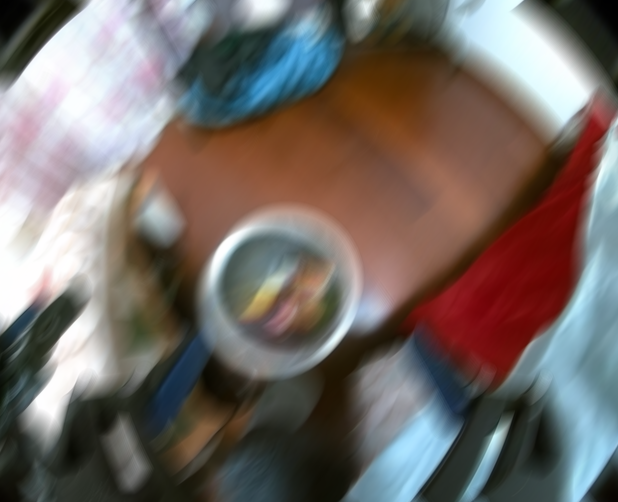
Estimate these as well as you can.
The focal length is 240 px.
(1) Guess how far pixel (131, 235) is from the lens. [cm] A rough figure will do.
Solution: 44
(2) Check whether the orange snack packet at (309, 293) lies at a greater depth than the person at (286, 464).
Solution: yes
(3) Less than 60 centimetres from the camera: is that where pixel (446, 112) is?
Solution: no
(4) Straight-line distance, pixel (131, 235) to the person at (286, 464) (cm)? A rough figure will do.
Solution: 54
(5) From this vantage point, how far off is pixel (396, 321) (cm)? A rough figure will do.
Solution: 59
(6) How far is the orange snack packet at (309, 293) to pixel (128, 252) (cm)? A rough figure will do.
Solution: 40
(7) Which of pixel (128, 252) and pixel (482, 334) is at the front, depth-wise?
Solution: pixel (482, 334)
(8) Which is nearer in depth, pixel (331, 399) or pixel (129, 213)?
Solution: pixel (129, 213)
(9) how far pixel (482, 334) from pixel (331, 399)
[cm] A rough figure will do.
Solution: 46
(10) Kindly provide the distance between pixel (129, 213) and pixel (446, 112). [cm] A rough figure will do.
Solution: 114
